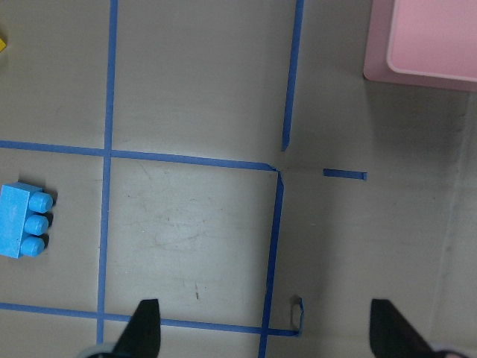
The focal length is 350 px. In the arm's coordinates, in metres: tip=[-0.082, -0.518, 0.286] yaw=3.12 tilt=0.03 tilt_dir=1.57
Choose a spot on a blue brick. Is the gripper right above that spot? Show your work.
Blue brick: pixel (22, 221)
Spot straight below the gripper: (251, 191)
Gap right in the picture ≈ -0.286 m
Gap up in the picture ≈ -0.026 m
Picture right, in the arm's axes = (cos(yaw), sin(yaw)) = (cos(3.12), sin(3.12)) = (-1.000, 0.022)
Picture up, in the arm's axes = (-sin(yaw), cos(yaw)) = (-0.022, -1.000)
Move = gap right × picture right + gap up × picture up = -0.286 × (-1.000, 0.022) + (-0.026) × (-0.022, -1.000) = (0.287, 0.020) m
Target = tip + move = (-0.082, -0.518) + (0.287, 0.020) = (0.205, -0.498) m
Length of the move = √(0.287² + 0.020²) = 0.288 m
Lined up (within 0.02 m)? 0.288 ≥ 0.02, so no
